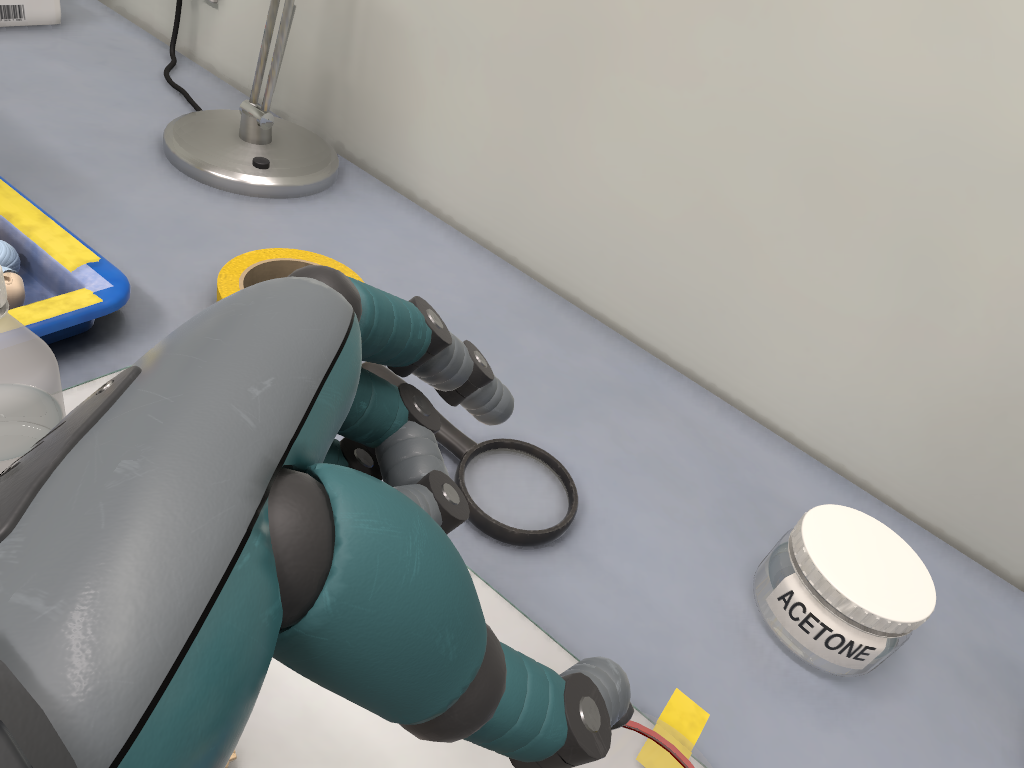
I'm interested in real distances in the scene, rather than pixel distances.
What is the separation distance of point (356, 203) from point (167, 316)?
265 mm

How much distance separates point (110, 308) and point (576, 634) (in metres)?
0.358

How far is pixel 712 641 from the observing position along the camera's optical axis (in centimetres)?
43.1

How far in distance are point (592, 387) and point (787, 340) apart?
0.551 ft

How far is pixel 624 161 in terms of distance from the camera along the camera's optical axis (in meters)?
0.617

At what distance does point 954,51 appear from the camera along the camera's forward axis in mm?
458

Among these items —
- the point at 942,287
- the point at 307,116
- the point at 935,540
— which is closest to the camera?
the point at 942,287

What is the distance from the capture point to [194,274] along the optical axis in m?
0.561

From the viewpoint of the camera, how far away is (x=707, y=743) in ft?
1.242

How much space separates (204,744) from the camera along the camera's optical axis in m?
0.074

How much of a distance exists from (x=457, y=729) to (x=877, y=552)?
15.67 inches

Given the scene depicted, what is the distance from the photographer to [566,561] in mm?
446

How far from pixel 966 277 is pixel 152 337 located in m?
0.574

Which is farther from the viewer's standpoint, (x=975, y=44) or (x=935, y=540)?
(x=935, y=540)

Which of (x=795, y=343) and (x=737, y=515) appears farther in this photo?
(x=795, y=343)

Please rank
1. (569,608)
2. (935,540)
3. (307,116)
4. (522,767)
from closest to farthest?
(522,767) → (569,608) → (935,540) → (307,116)

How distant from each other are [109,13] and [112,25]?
0.149 feet

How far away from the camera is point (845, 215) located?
0.531m

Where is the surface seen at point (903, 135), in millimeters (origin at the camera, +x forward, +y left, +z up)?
(491, -272, 172)

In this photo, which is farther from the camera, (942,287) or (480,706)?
(942,287)

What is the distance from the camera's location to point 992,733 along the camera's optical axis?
1.434 feet

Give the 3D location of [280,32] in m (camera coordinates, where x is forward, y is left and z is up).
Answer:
(0.665, 0.217, 0.330)

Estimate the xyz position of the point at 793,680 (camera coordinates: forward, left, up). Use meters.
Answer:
(0.425, -0.169, -0.178)
